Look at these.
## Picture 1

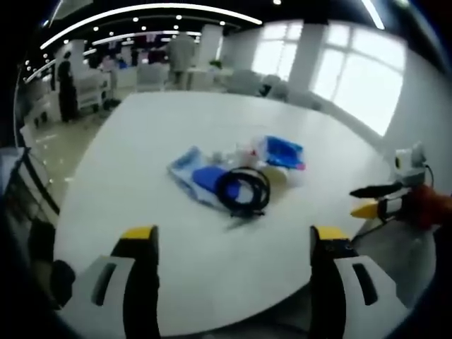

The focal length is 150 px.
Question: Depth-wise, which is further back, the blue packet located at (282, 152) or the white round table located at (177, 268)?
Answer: blue packet

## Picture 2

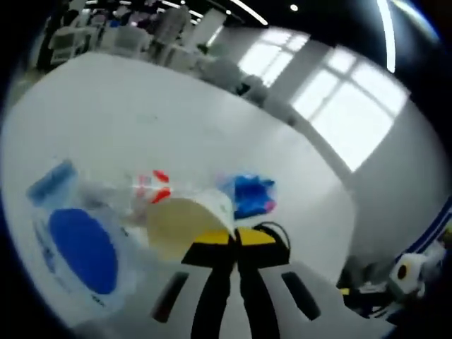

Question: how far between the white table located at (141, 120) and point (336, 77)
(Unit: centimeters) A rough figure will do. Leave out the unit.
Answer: 282

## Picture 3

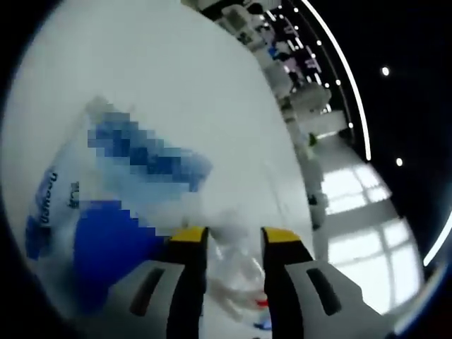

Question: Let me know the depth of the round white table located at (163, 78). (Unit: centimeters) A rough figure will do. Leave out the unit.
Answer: 13

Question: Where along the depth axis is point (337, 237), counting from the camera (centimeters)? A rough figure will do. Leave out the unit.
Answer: 199

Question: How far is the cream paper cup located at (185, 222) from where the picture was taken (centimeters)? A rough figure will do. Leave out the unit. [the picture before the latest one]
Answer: 10

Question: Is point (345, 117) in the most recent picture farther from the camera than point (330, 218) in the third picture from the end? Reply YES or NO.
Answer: YES

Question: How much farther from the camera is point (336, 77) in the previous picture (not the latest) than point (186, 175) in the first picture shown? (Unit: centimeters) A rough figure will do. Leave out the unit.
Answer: 144

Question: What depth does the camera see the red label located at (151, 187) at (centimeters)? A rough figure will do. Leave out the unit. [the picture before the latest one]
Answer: 15

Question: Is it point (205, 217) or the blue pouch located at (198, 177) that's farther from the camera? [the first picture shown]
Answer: blue pouch located at (198, 177)

